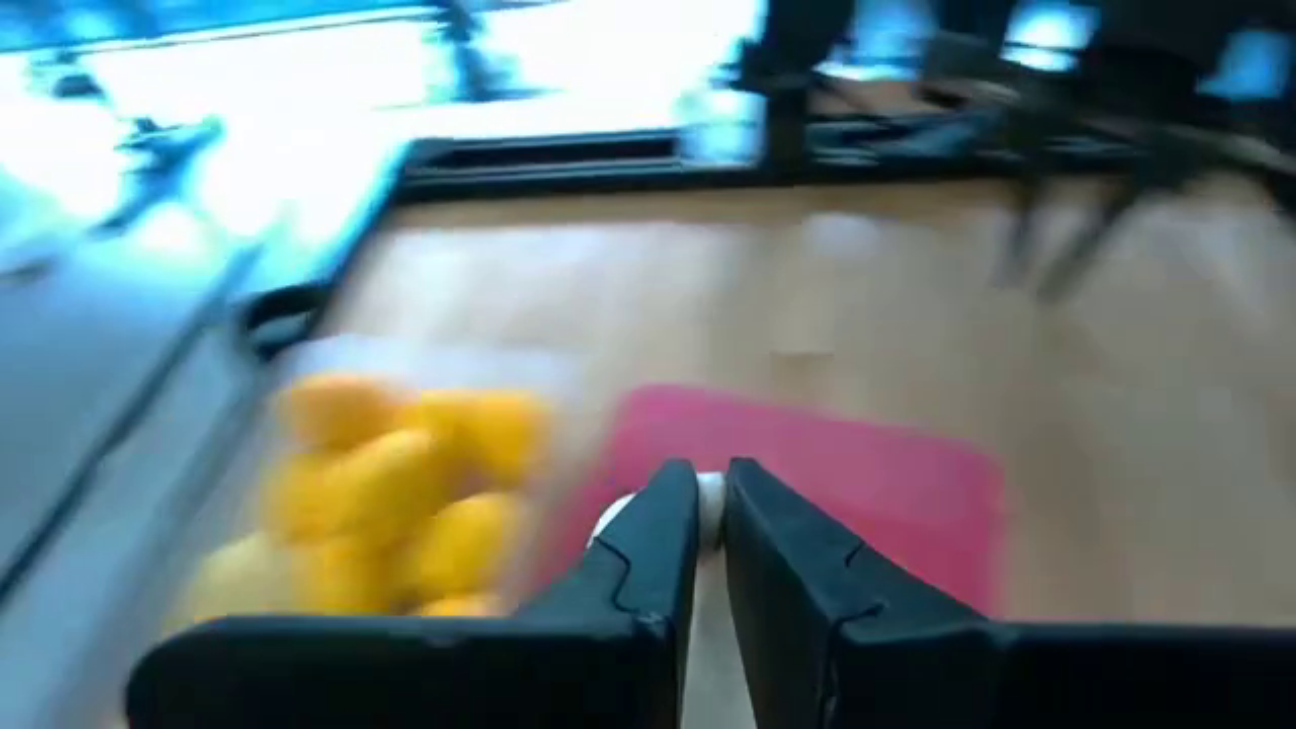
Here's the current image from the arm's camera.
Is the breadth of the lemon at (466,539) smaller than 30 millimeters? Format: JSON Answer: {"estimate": false}
